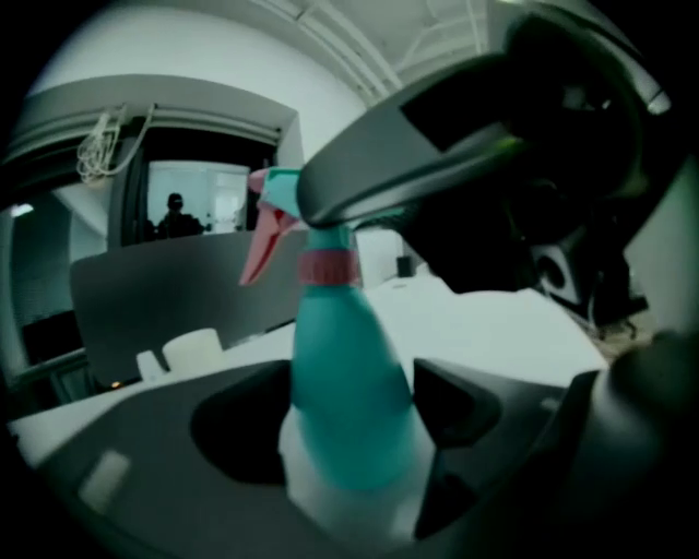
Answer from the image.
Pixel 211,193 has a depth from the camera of 29.0 inches.
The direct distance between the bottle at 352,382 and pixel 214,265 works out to 14.3 inches.
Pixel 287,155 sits 29.2 inches from the camera.
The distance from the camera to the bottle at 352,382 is 2.5 inches.
